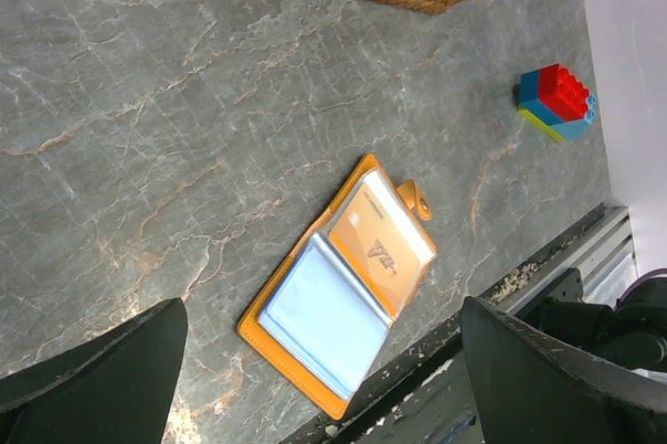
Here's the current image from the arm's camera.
How far are the fingers' ends from the orange credit card near [385, 241] (centimetres)? Roughly is fine. Write numbers in words.
Twenty centimetres.
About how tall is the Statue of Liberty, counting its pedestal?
It stands about 93 metres tall from the ground to the tip of the torch.
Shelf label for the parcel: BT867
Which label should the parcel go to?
The parcel should go to BT867.
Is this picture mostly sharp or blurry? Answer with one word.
Sharp
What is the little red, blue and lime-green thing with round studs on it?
toy building bricks
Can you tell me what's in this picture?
An open orange card holder and some colourful toy bricks lie on a grey marble-patterned surface, with dark gripper fingers at the bottom edge.
